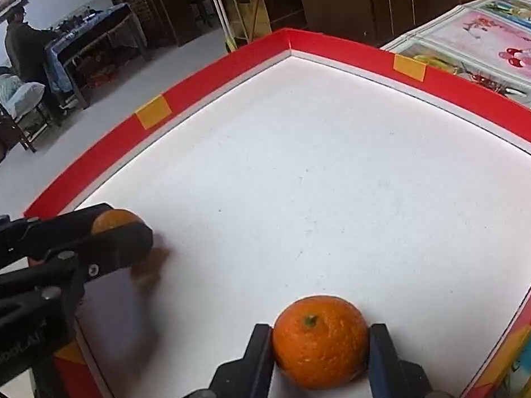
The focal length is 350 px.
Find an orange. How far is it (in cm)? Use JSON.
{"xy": [320, 339], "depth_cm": 10.5}
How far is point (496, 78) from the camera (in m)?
0.241
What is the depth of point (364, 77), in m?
0.239
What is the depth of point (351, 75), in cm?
24.3
